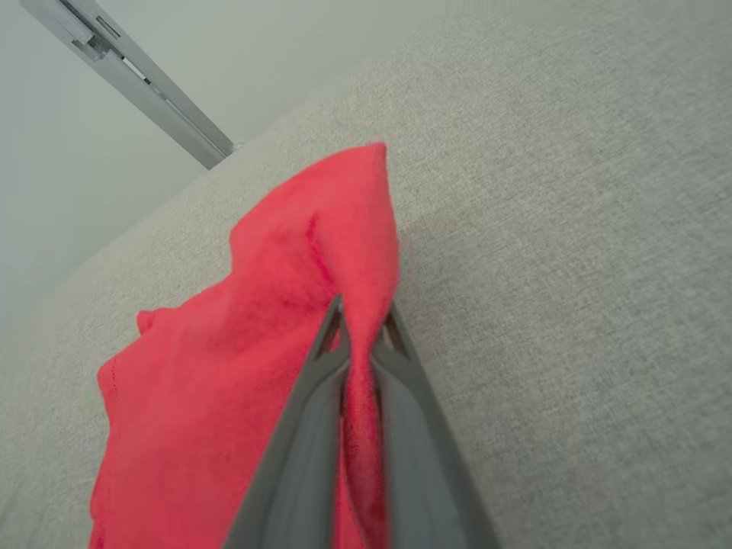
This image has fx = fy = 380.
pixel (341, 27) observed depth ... 58.3 cm.
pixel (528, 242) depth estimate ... 17.2 cm.
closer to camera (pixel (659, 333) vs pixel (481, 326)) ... Pixel (659, 333).
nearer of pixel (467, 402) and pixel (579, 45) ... Pixel (467, 402).
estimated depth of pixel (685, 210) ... 15.0 cm.
